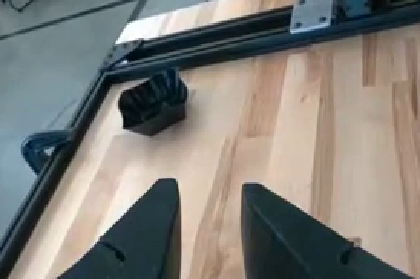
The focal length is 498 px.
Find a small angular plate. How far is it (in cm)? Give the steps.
Location: (152, 103)
Edges: (123, 121), (186, 89)
Span in pixels = √((186 − 123)² + (121 − 89)²) = 71 px
Real span ≈ 8.5 cm
Depth = focal length × real span / span in pixels = 498 × 8.5 / 71 = 59.6 cm
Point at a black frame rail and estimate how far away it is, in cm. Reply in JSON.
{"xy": [51, 172], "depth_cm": 61.8}
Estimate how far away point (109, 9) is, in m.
3.232
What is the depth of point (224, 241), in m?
0.444
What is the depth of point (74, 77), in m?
2.740
